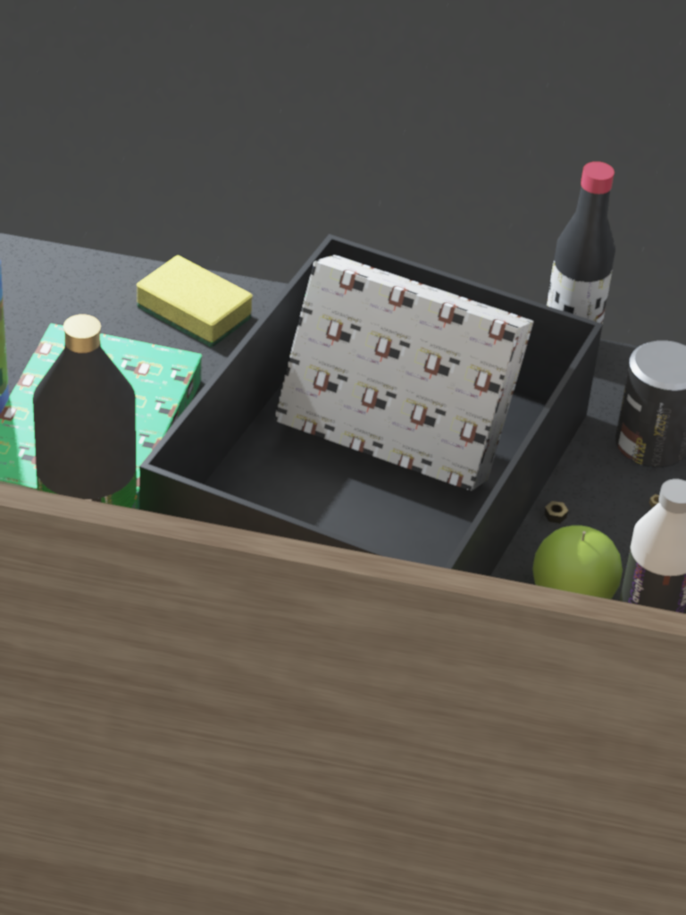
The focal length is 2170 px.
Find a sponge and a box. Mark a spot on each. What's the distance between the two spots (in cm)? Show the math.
Sponge: at (194, 301), depth ≈ 227.7 cm
Box: at (402, 371), depth ≈ 208.9 cm
Difference in the image plane ≈ 22.8 cm
Depth difference = 227.7 - 208.9 = 18.8 cm
Distance = √(difference in the image plane² + depth difference²) = √(22.8² + 18.8²) = 29.6 cm
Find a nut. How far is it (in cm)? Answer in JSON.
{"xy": [557, 508], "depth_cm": 211.6}
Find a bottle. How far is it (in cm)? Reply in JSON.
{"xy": [659, 554], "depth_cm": 189.8}
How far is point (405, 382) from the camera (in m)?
2.090
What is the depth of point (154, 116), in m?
4.109
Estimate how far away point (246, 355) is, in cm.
210.4
